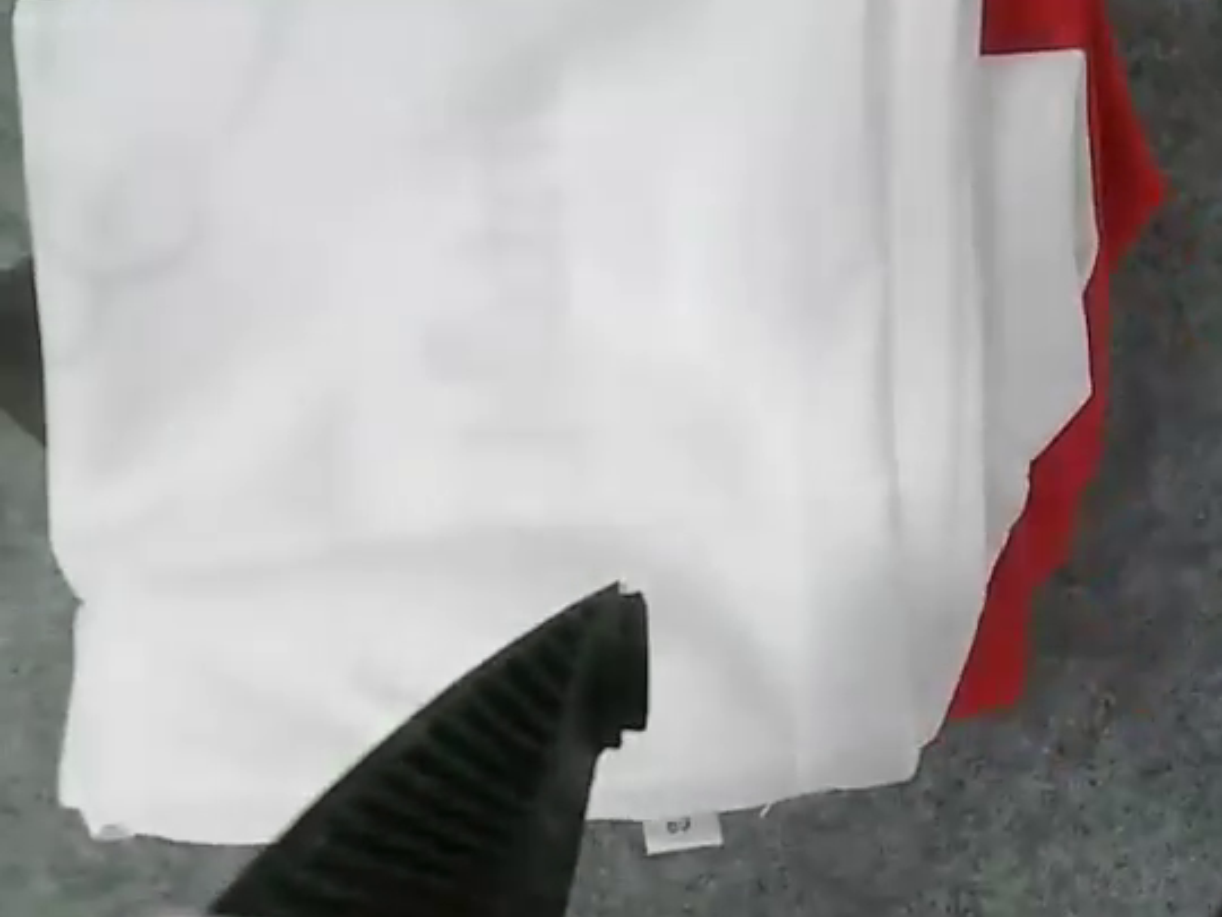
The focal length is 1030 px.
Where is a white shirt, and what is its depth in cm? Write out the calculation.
Location: (501, 361)
Edges: (47, 412), (1086, 358)
Size in the image = √((1086 - 47)² + (412 - 358)²) = 1040 px
Real size ≈ 17.4 cm
Depth = focal length · real size / size in the image = 1030 · 17.4 / 1040 = 17.2 cm
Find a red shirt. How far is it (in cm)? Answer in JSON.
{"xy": [1125, 186], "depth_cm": 17.6}
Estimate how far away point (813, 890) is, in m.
0.244
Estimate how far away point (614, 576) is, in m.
0.167
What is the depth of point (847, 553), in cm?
15.9
